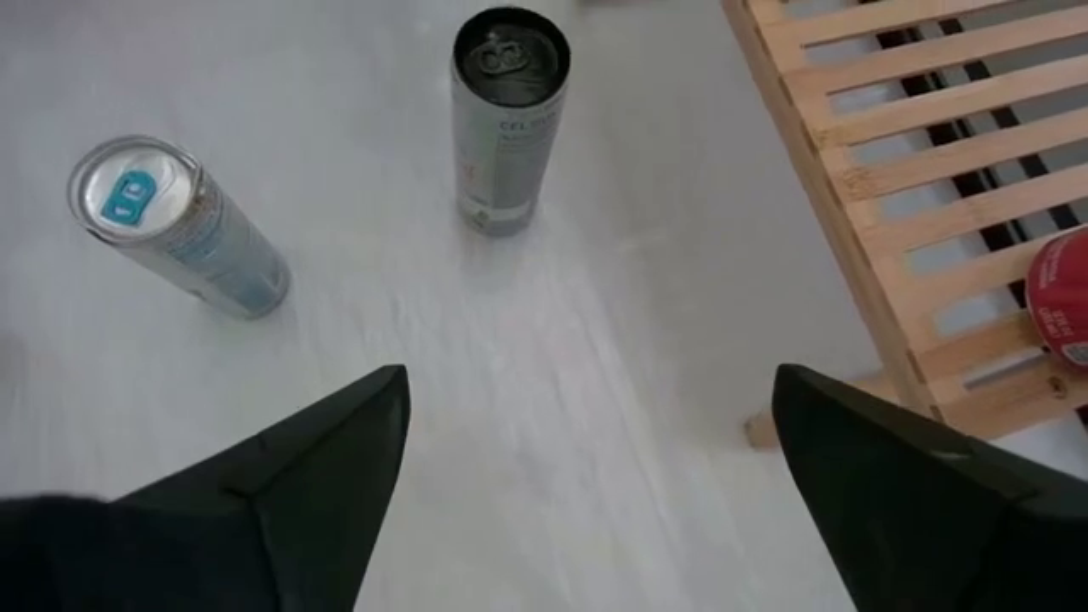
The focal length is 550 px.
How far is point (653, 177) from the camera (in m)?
0.425
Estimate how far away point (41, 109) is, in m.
0.381
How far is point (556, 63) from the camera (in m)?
0.258
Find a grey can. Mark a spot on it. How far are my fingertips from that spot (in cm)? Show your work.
Where the fingertips would meet: at (595, 401), depth ≈ 10.9 cm
Grey can: at (148, 203), depth ≈ 23.9 cm
Forward = object depth - fingertip depth = 23.9 - 10.9 = 13.0 cm
Right of the fingertips ≈ -18.3 cm
Down from the fingertips ≈ -6.4 cm
Straight-line distance = √(forward² + right² + down²) = √(13.0² + (-18.3)² + (-6.4)²) = 23.3 cm
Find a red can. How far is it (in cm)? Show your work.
Position in the image: (1059, 266)
Edge pixels: (1057, 238), (1057, 354)
Span in the image = 354 - 238 = 116 px
Physical span ≈ 4.9 cm
Distance = focal length × physical span / span in the image = 550 × 4.9 / 116 = 23.2 cm
